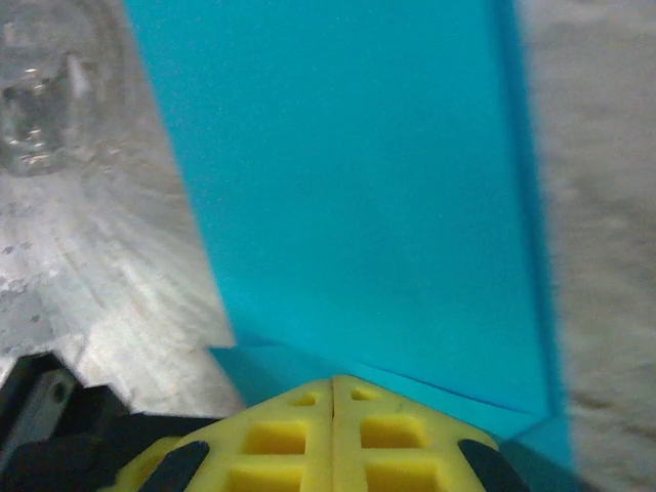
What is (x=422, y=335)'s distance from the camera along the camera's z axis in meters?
0.073

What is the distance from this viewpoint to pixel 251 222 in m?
0.101

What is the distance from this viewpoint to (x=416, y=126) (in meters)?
0.060

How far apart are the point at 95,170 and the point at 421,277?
18.4 cm

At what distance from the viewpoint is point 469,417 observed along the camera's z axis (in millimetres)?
70

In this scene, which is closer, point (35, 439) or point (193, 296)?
point (35, 439)

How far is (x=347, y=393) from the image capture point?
3.20 inches

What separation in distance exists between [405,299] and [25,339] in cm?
74.9

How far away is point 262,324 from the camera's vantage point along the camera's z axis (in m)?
0.114

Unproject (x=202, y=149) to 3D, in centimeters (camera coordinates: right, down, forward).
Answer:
(-3.4, -2.6, 10.8)

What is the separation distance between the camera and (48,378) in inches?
4.80

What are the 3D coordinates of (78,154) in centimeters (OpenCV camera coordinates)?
(-13.1, -4.8, 20.7)

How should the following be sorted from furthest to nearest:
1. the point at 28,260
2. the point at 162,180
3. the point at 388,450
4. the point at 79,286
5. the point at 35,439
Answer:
the point at 28,260, the point at 79,286, the point at 162,180, the point at 35,439, the point at 388,450

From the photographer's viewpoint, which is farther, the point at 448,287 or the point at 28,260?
the point at 28,260

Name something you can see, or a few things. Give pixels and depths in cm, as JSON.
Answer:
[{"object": "paper", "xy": [359, 185], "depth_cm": 7.2}]

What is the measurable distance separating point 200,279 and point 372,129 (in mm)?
96

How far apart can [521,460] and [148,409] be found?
0.274m

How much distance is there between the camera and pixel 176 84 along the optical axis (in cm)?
10.8
